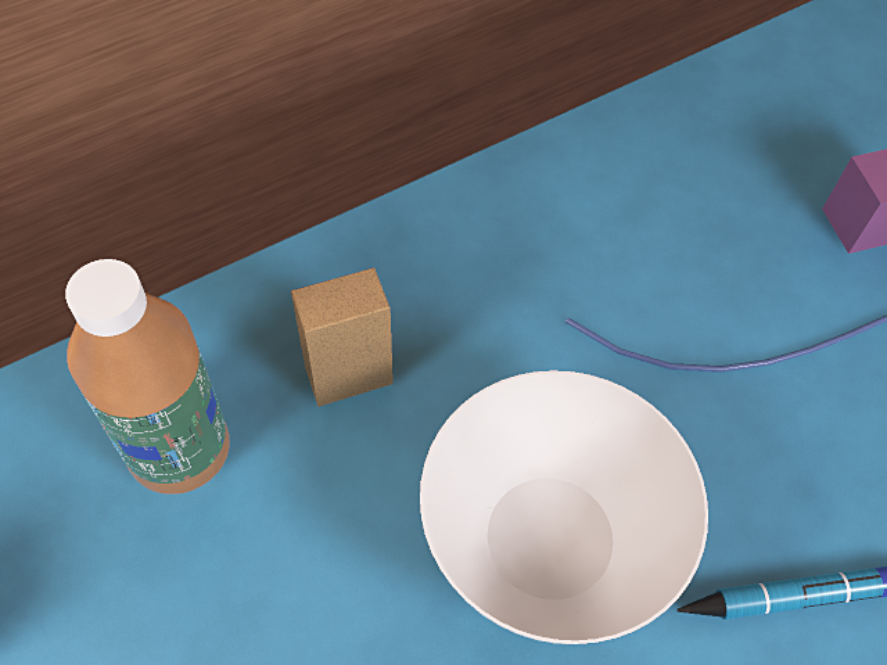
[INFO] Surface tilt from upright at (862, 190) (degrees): 1
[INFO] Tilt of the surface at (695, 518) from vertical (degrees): 18
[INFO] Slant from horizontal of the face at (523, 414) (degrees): 59
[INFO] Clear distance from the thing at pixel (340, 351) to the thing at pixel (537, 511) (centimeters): 5.6
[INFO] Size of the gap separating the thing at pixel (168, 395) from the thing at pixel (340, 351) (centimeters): 5.1
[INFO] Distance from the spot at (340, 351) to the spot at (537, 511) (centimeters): 13.4
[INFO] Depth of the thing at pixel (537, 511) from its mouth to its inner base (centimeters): 5.6
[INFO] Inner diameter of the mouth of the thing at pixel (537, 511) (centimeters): 13.4
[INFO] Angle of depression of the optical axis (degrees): 60
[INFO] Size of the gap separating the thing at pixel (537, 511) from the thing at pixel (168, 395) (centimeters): 11.0
